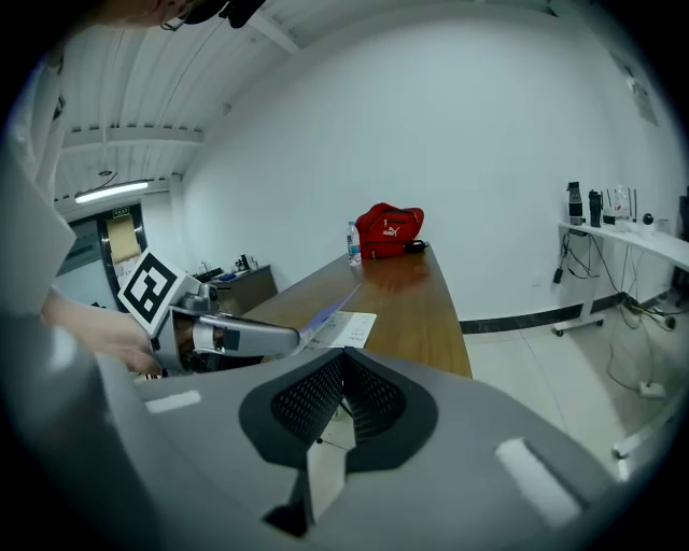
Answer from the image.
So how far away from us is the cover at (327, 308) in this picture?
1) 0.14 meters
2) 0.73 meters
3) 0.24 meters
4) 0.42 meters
4) 0.42 meters
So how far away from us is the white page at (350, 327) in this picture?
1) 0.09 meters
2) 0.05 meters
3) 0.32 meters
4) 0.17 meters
3) 0.32 meters
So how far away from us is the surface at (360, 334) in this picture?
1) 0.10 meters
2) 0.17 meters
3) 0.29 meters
3) 0.29 meters
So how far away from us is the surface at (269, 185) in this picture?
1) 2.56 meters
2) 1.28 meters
2) 1.28 meters
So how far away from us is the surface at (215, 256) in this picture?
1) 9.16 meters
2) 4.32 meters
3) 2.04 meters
3) 2.04 meters
